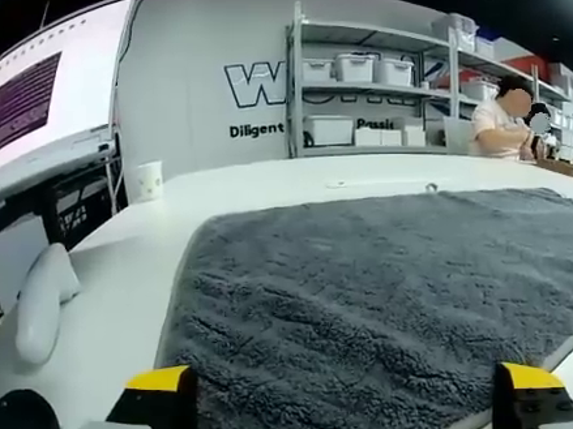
Query: ok so the point at (290,201) and the point at (440,209), which one is further away from the camera in this shot
Tell me briefly.
Result: The point at (290,201) is more distant.
Query: ok so the point at (483,256) and the point at (384,48), which one is further away from the camera in this shot
Tell me briefly.
Result: The point at (384,48) is more distant.
Query: ok so the point at (197,368) and the point at (542,271), which one is further away from the camera in this shot
Tell me briefly.
Result: The point at (542,271) is more distant.
Query: Along the viewing direction, how far away is the point at (239,67) in meters? No need to be exact. Tell me briefly.
Result: Maybe 2.44 m.
Query: How long would a straight line from the point at (384,48) to the point at (440,209) be in meters? No need to be exact. Tell me briefly.
Result: I'd say 2.98 m.
